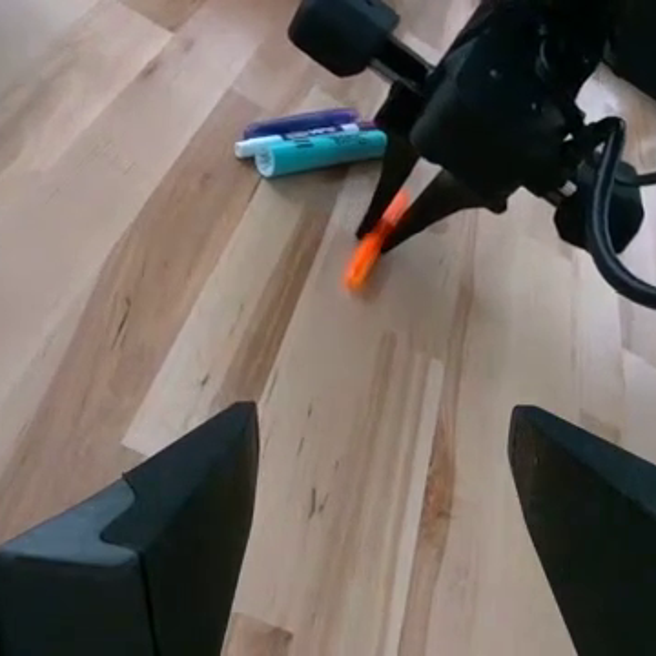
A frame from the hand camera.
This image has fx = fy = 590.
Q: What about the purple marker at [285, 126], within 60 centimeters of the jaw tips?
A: yes
